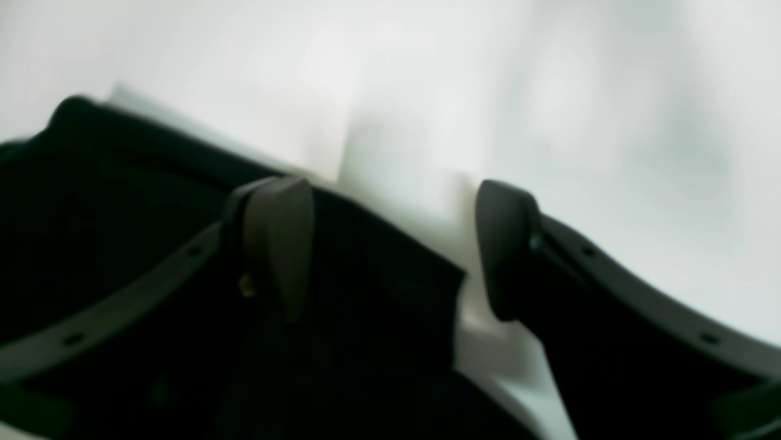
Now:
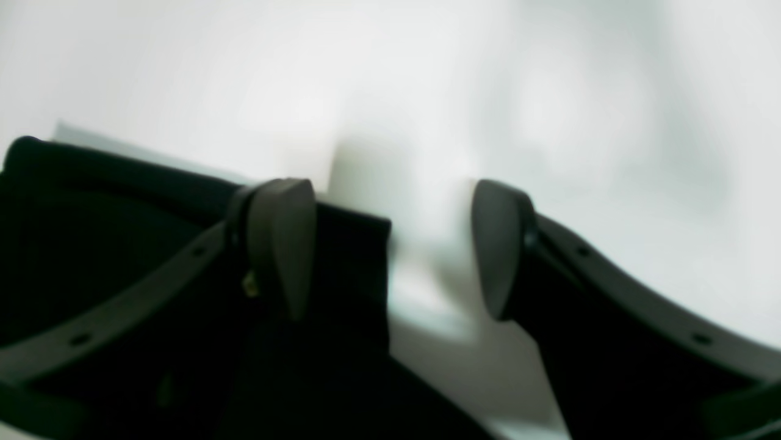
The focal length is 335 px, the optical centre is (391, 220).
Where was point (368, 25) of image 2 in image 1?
[478, 59]
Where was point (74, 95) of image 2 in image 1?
[146, 66]
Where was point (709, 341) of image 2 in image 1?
on the gripper
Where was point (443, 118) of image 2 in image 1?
[539, 167]
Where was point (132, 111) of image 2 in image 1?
[208, 96]
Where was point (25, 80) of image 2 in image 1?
[91, 40]
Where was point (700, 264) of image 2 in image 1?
hidden
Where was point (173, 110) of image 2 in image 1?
[254, 103]
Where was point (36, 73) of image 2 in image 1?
[105, 34]
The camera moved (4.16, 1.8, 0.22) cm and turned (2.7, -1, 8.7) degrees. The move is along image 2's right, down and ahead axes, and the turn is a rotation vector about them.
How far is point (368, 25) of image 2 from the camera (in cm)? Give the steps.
In image 1: (478, 59)
Lens distortion: small
Without the rotation = (478, 59) rotated by (-2.7, 1, -8.7) degrees = (458, 66)
Disparity in x = 458 - 368 = 90 px
Pixels from centre = 458 - 391 = 67 px
Depth = (focal length * move right - pixels from centre * move ahead) / disparity = (335 * 4.16 - 67 * 0.22) / 90 = (1393.6 - 14.74) / 90 = 1378.86 / 90 = 15.3 cm
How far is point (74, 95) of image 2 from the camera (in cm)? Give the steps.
In image 1: (146, 66)
Lens distortion: small
Without the rotation = (146, 66) rotated by (-2.7, 1, -8.7) degrees = (140, 123)
Disparity in x = 140 - 74 = 66 px
Pixels from centre = 140 - 391 = -251 px
Depth = (focal length * move right - pixels from centre * move ahead) / disparity = (335 * 4.16 - (-251) * 0.22) / 66 = (1393.6 - (-55.22)) / 66 = 1448.82 / 66 = 22.0 cm
